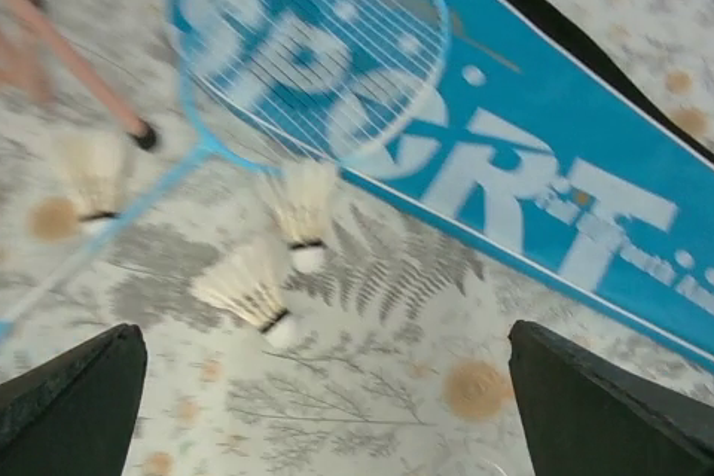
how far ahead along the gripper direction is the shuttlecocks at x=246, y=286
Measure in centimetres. About 19.7 cm.
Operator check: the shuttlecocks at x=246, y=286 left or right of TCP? Left.
